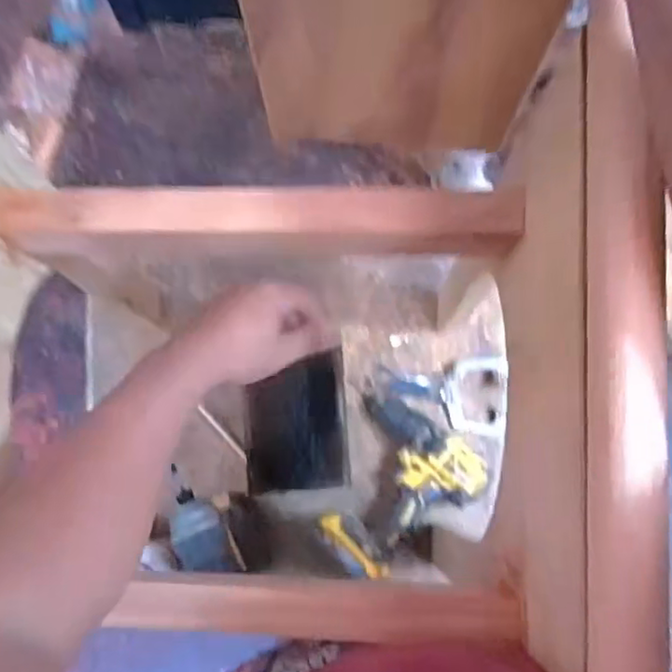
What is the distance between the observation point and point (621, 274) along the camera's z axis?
31.8 centimetres

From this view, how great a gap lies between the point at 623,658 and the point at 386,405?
58.8 cm

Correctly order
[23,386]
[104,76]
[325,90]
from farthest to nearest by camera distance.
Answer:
[104,76] → [23,386] → [325,90]

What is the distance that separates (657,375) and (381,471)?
0.576 metres

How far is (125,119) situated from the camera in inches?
62.40

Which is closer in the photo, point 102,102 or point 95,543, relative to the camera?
point 95,543

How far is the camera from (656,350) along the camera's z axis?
0.308 metres

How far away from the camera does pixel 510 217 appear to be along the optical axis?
1.564ft

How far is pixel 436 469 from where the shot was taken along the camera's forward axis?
79.4cm

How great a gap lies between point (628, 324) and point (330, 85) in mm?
288

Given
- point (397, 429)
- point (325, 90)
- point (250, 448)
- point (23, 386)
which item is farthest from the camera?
point (23, 386)

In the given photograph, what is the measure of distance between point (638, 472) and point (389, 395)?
1.906 feet

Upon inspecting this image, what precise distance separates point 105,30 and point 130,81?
0.114m

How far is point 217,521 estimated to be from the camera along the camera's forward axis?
0.645 m

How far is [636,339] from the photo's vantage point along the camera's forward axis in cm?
30.9

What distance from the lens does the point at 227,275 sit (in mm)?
914

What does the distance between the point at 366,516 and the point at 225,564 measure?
26.0 cm

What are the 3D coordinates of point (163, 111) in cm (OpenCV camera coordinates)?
(-43.2, -53.7, 160.8)

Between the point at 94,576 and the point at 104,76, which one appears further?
the point at 104,76

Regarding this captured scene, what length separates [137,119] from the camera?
1.599 metres

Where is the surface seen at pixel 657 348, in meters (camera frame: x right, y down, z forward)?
(0.151, 0.009, 0.308)

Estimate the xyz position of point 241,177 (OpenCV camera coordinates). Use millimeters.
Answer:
(-219, -341, 1458)

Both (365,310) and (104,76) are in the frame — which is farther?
(104,76)
